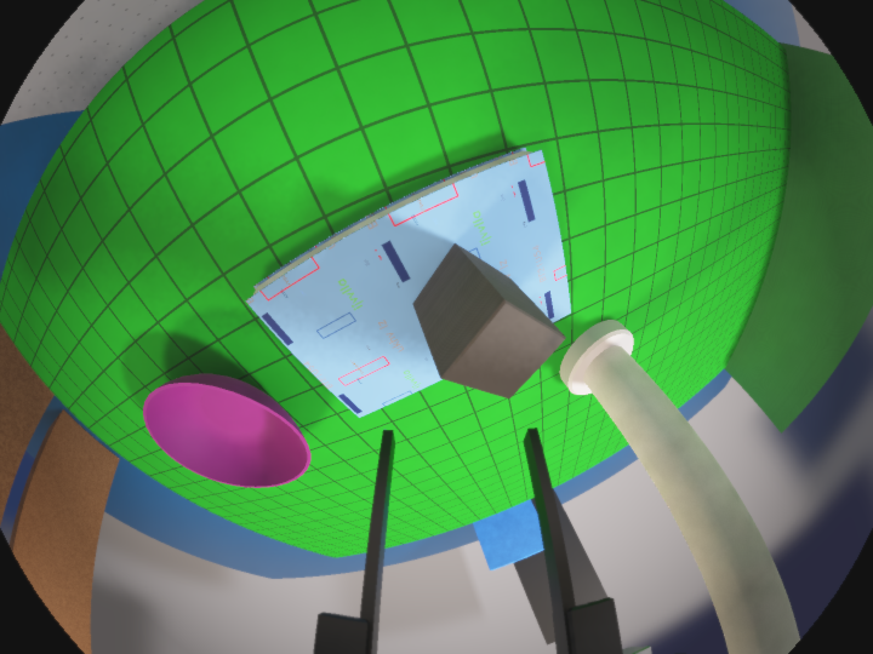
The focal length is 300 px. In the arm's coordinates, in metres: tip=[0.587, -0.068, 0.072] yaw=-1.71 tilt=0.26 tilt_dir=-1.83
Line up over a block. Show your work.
Block: at (483, 326)
Spot straight below the gripper: (416, 316)
Gap right in the image: about 0.015 m
Gap up in the image: about 0.034 m (as if seen from straight overhead; perspective puts the point's pixel below the landing spot)
Image right, in the arm's axes = (cos(yaw), sin(yaw)) = (cos(-1.71), sin(-1.71)) = (-0.139, -0.990)
Image up, in the arm's axes = (-sin(yaw), cos(yaw)) = (0.990, -0.139)
Move = gap right * image right + gap up * image up = 0.015 * (-0.139, -0.990) + 0.034 * (0.990, -0.139) = (0.032, -0.020) m
Target = tip + move = (0.587, -0.068) + (0.032, -0.020) = (0.619, -0.088) m
Length of the move = sqrt(0.032^2 + (-0.020)^2) = 0.038 m
Lined up before the move (within 0.02 m)? 0.038 >= 0.02, so no
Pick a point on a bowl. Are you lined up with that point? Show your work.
Bowl: at (226, 431)
Spot straight below the gripper: (416, 316)
Gap right in the image: about -0.185 m
Gap up in the image: about -0.106 m
Image right, in the arm's axes = (cos(yaw), sin(yaw)) = (cos(-1.71), sin(-1.71)) = (-0.139, -0.990)
Image up, in the arm's axes = (-sin(yaw), cos(yaw)) = (0.990, -0.139)
Move = gap right * image right + gap up * image up = -0.185 * (-0.139, -0.990) + (-0.106) * (0.990, -0.139) = (-0.079, 0.198) m
Target = tip + move = (0.587, -0.068) + (-0.079, 0.198) = (0.508, 0.130) m
Length of the move = sqrt((-0.079)^2 + 0.198^2) = 0.213 m
Lined up (within 0.02 m)? 0.213 >= 0.02, so no
